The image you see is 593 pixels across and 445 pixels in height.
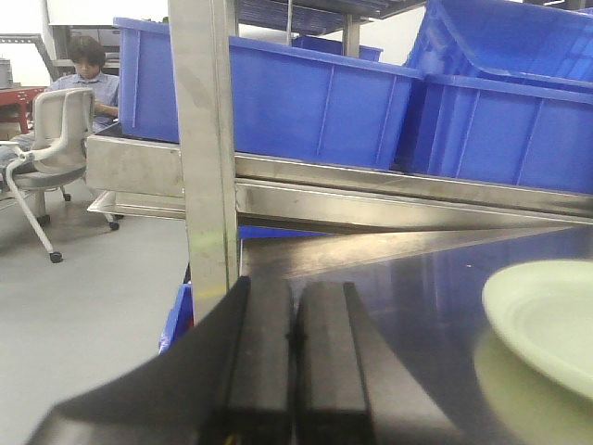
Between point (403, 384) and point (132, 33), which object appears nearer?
point (403, 384)

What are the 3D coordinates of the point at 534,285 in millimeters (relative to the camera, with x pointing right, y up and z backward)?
(230, -77, -429)

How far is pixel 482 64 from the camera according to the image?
67.0cm

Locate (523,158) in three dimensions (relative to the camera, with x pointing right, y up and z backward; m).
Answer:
(0.356, 0.065, -0.692)

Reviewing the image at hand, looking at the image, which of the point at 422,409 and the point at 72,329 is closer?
the point at 422,409

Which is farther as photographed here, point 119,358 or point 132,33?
point 119,358

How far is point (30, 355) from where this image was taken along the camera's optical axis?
159.2cm

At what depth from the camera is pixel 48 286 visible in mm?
2077

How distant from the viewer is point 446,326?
15.33 inches

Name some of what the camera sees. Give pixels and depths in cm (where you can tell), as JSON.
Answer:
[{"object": "seated person", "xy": [92, 69]}, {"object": "grey floor", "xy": [94, 306], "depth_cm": 191.3}, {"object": "plate", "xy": [547, 315], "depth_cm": 39.4}, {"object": "pale office chair", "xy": [56, 138]}]

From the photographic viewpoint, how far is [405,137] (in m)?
0.80

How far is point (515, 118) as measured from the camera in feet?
2.21

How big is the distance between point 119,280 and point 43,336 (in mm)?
463

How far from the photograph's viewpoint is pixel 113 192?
0.63 meters

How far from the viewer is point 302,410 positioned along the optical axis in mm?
73

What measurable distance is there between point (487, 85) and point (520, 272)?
0.32 m

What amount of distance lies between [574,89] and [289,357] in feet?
2.51

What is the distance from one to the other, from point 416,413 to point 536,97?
0.71m
